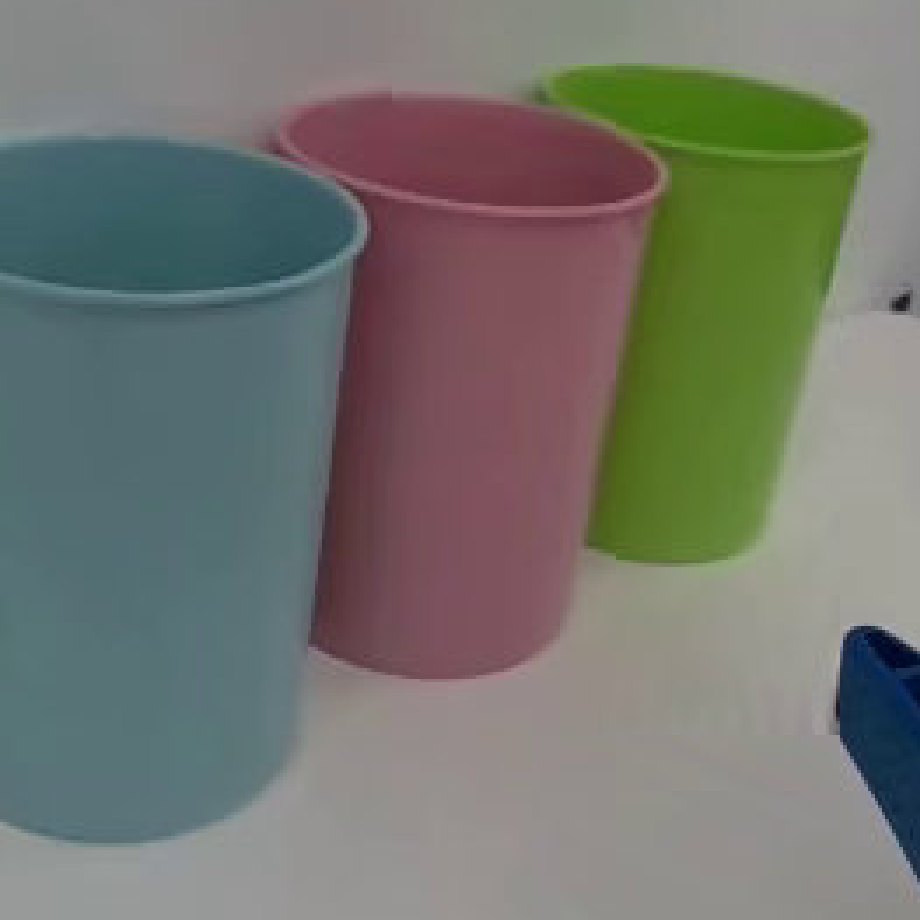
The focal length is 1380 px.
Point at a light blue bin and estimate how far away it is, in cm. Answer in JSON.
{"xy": [124, 414], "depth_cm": 43.4}
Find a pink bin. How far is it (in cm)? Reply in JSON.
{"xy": [494, 281], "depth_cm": 53.2}
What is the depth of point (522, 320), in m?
0.54
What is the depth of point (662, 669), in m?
0.63
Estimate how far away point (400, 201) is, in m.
0.52
